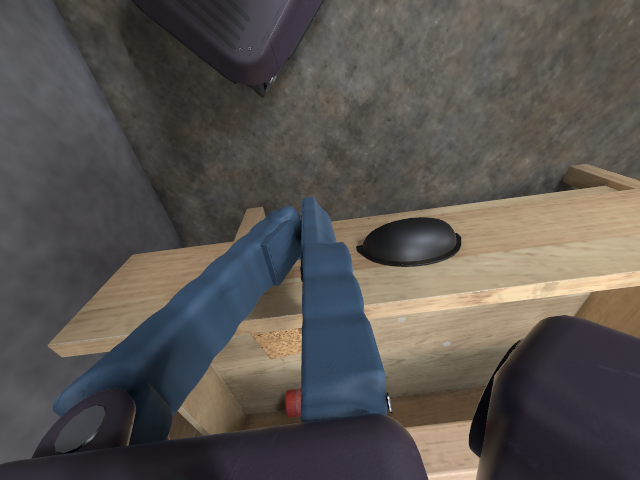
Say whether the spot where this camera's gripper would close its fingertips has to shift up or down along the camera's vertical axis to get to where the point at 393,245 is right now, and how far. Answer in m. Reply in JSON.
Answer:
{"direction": "down", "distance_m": 0.021}

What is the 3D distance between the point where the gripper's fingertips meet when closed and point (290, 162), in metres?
0.807

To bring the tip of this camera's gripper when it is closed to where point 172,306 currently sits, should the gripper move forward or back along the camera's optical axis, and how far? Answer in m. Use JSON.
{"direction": "back", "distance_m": 0.092}

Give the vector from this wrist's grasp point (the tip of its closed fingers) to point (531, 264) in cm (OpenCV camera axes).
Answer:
(18.8, 3.7, 1.1)

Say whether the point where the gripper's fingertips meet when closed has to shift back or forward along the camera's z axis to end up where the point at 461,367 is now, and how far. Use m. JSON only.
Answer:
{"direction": "forward", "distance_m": 0.270}

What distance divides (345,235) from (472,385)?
1.584 feet

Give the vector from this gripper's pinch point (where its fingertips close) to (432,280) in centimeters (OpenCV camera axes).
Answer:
(10.5, 5.0, 0.9)

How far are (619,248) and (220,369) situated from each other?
519mm

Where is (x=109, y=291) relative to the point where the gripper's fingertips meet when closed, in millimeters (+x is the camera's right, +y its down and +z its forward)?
(-194, 67, 46)

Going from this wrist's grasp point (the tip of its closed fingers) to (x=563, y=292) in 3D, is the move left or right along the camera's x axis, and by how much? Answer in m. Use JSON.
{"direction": "right", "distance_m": 0.205}

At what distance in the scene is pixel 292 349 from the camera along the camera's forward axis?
34.7cm

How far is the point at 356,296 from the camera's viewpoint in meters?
0.086

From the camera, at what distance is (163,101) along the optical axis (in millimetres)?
805

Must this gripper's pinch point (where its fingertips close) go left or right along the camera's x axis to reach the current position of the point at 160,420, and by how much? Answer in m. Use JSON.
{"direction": "left", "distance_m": 0.040}

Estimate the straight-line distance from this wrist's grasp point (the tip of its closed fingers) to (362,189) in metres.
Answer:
0.872

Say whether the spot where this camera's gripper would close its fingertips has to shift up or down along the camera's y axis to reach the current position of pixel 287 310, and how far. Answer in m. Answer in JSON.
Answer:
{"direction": "down", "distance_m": 0.072}

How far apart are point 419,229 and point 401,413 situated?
45.3 cm

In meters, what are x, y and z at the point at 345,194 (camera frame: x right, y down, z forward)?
(0.107, -0.192, 1.030)

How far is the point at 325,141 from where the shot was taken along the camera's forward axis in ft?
2.971

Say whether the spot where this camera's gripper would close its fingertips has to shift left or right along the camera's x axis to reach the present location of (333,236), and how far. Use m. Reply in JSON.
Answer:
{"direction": "right", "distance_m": 0.020}
